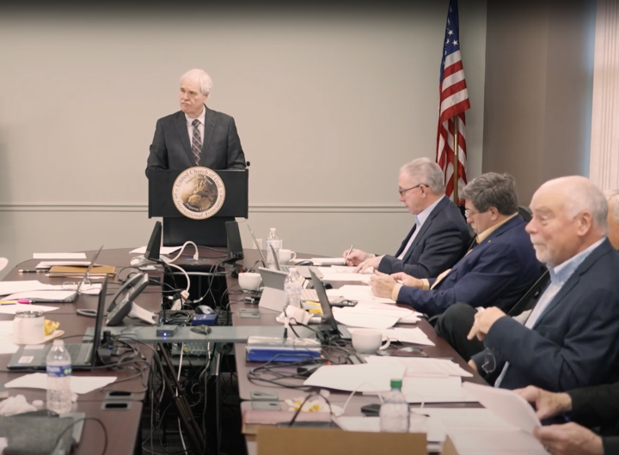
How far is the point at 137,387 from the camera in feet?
6.06

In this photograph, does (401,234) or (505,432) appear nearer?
(505,432)

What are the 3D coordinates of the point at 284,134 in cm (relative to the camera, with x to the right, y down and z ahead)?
(-23, -89, 702)

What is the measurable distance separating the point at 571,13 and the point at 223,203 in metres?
3.17

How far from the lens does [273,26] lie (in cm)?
695

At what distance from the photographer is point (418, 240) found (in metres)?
3.97

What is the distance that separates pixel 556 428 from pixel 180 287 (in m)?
2.65

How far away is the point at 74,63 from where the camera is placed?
22.4ft

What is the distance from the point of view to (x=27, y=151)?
6.87m

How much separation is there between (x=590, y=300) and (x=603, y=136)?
378 centimetres

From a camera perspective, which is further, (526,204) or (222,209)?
(526,204)

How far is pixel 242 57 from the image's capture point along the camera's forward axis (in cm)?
692

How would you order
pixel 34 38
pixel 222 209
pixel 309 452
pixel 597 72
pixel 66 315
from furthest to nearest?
pixel 34 38 > pixel 597 72 > pixel 222 209 > pixel 66 315 > pixel 309 452

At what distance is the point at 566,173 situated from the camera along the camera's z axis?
18.7 feet

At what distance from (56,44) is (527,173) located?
4379 millimetres

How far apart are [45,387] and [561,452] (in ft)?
3.98

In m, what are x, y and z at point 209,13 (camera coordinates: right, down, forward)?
(-0.93, -2.00, 6.88)

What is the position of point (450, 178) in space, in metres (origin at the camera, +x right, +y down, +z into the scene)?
(1.32, -0.46, 6.90)

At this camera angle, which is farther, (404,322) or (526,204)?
(526,204)

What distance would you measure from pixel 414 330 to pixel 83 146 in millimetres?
5127

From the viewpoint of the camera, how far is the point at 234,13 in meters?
6.90

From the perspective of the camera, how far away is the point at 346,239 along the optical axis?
7.15 m

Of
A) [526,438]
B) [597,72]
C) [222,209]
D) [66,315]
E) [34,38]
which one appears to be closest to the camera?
[526,438]
